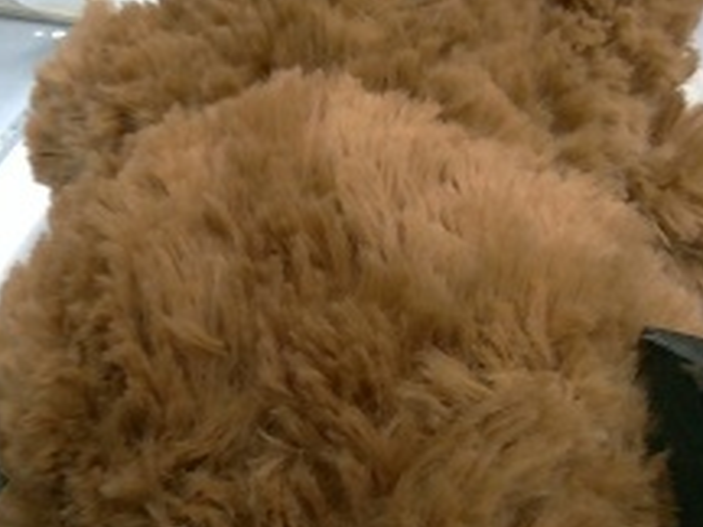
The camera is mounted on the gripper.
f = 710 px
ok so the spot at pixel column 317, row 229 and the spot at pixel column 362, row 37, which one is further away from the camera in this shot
I think the spot at pixel column 362, row 37.
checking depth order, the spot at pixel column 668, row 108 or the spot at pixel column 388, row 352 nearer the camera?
The spot at pixel column 388, row 352 is closer to the camera.
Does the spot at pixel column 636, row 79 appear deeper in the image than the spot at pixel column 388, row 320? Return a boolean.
True
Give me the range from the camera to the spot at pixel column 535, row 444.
The camera is 3.2 in from the spot at pixel column 535, row 444.
